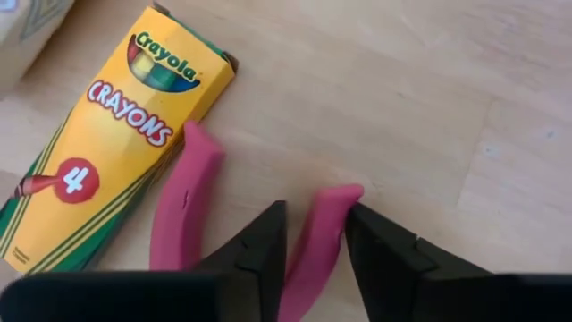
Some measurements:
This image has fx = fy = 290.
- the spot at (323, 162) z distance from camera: 11.0 cm
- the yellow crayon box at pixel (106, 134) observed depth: 9.8 cm
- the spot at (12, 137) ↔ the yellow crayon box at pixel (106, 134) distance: 4.6 cm
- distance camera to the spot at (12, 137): 11.1 cm
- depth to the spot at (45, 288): 3.5 cm
